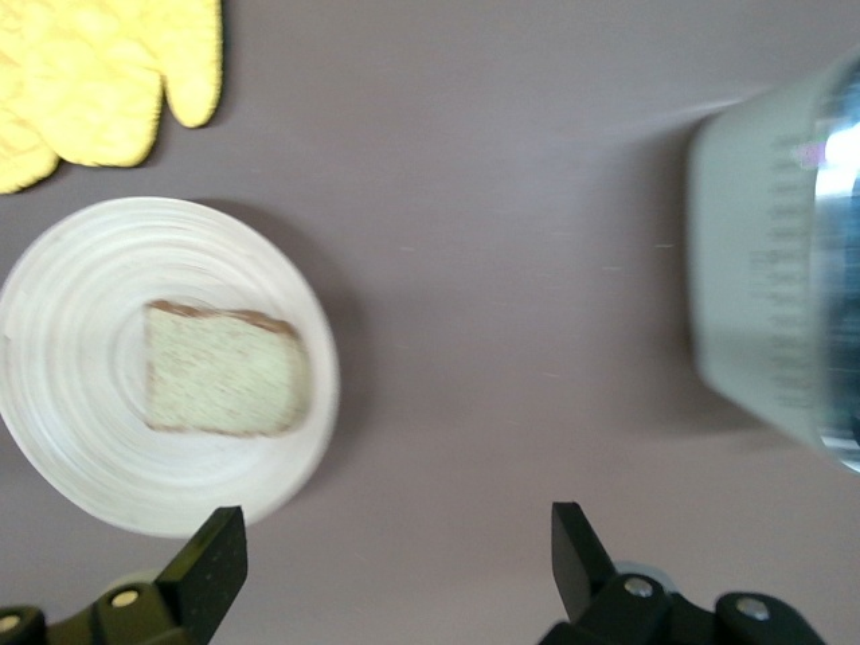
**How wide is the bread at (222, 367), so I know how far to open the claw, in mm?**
147 millimeters

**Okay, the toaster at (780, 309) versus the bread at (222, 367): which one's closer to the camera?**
The toaster

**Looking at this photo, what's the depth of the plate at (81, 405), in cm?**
47.3 centimeters

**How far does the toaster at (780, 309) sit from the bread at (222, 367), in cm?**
42.7 centimeters

